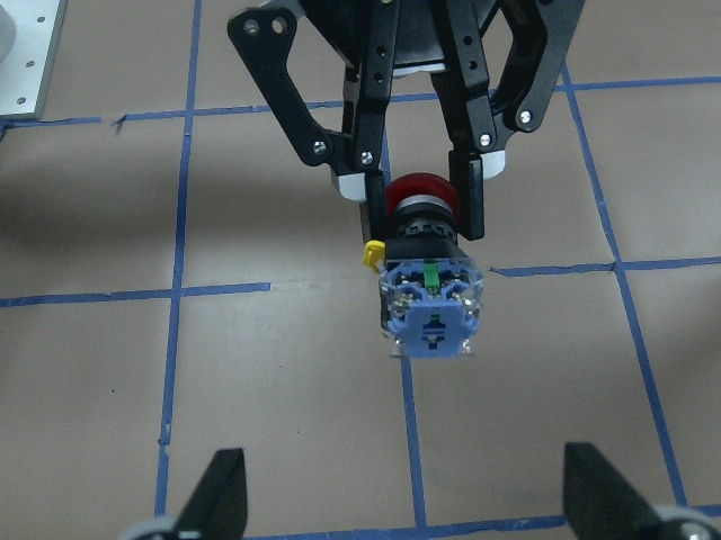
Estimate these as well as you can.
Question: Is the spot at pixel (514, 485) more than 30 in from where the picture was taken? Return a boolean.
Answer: false

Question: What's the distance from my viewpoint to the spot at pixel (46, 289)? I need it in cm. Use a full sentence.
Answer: The spot at pixel (46, 289) appears at a camera distance of 57.3 cm.

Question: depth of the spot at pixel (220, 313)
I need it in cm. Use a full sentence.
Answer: Along the camera's viewing axis, the spot at pixel (220, 313) is 55.7 cm out.

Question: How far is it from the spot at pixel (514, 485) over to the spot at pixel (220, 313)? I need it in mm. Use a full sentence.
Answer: The segment joining the spot at pixel (514, 485) and the spot at pixel (220, 313) has a length of 337 mm.

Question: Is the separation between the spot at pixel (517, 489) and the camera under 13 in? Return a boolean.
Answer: false

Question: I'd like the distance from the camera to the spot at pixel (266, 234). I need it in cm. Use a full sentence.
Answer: The distance between the lens and the spot at pixel (266, 234) is 59.1 cm.

